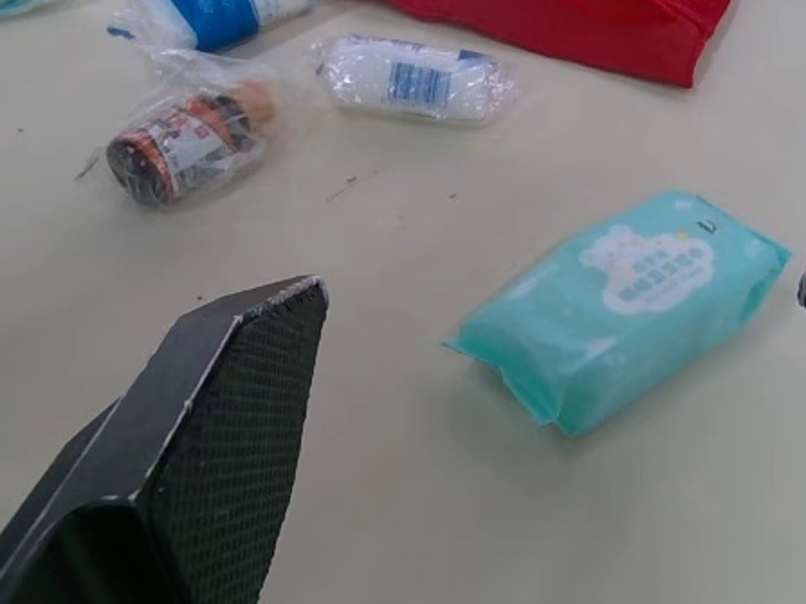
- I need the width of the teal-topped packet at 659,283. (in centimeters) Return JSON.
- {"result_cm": 5}
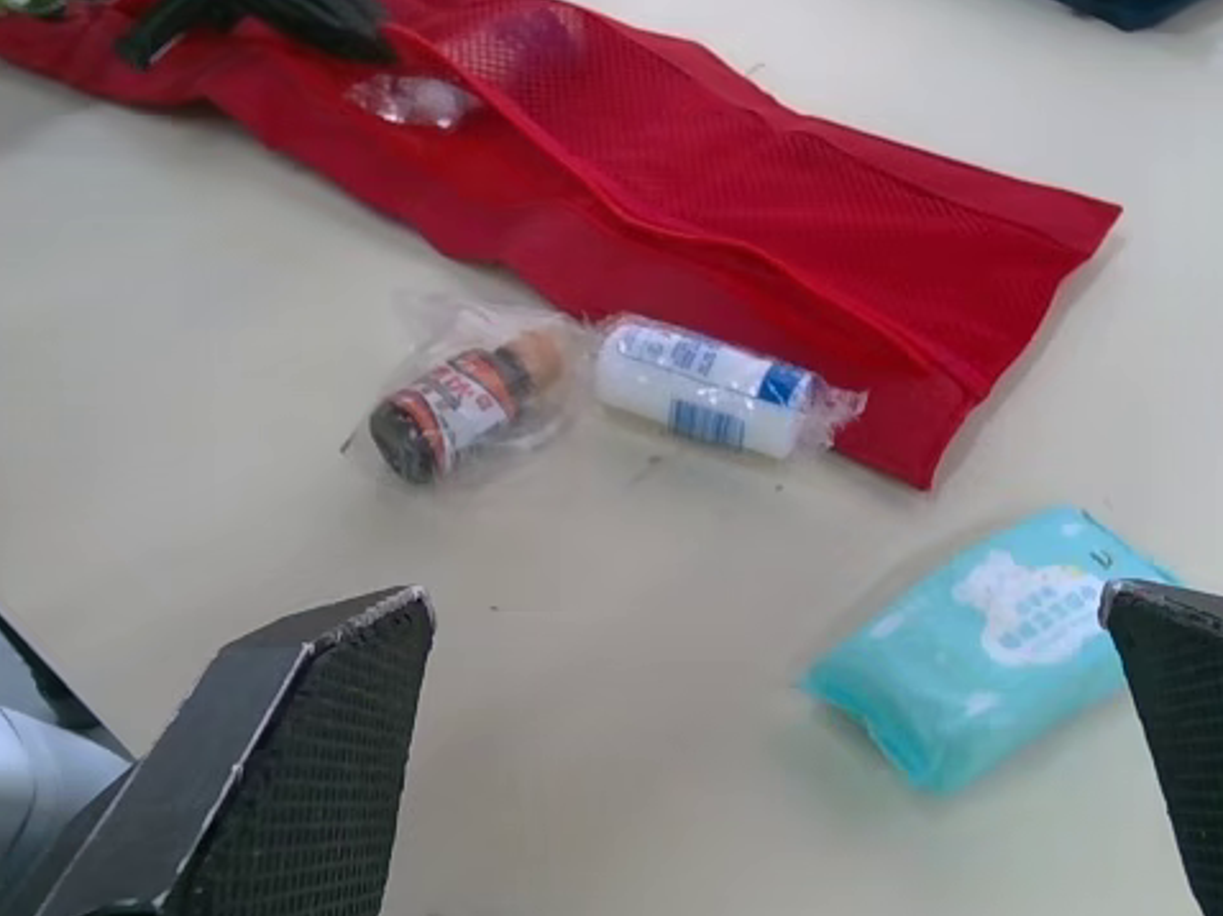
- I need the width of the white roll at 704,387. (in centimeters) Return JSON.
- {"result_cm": 3}
